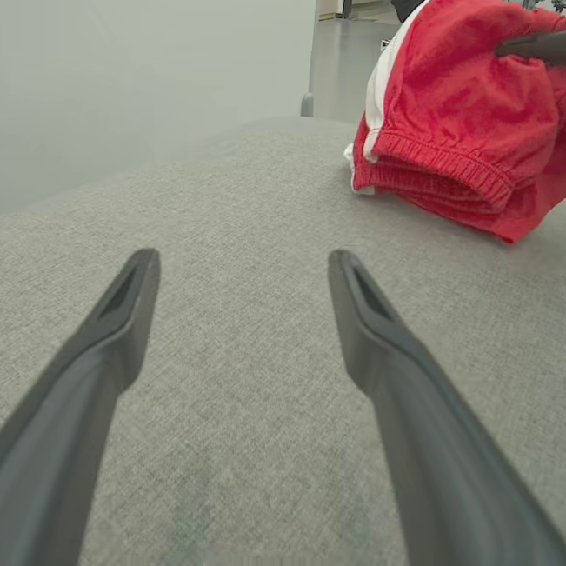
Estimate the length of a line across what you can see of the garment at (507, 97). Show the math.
Actual span ≈ 13.7 cm
Edges: (466, 223), (537, 10)
Span in pixels = √((537 - 466)² + (223 - 10)²) = 225 px
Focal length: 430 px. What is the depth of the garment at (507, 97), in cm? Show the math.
Distance = focal length × actual span / span in pixels = 430 × 13.7 / 225 = 26.2 cm
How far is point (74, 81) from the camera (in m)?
0.63
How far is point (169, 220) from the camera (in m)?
0.29
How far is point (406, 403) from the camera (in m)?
0.07
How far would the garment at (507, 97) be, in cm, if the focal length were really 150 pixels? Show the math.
Distance = focal length × actual span / span in pixels = 150 × 13.7 / 225 = 9.1 cm
